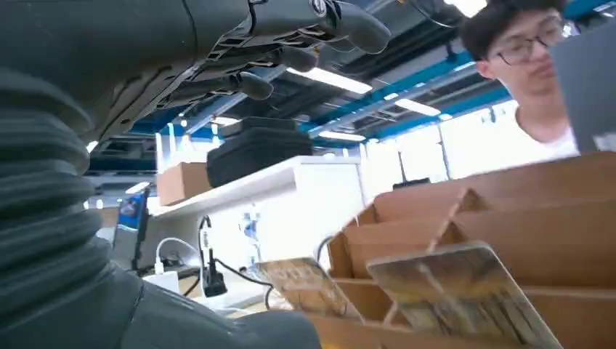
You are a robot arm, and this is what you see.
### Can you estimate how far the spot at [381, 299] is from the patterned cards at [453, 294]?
About 7.9 cm

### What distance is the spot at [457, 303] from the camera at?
About 12.1 cm

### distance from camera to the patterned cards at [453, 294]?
About 12.0 cm

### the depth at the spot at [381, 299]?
About 19.2 cm

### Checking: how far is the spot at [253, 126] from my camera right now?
About 81.5 cm

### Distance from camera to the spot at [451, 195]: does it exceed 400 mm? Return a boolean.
False

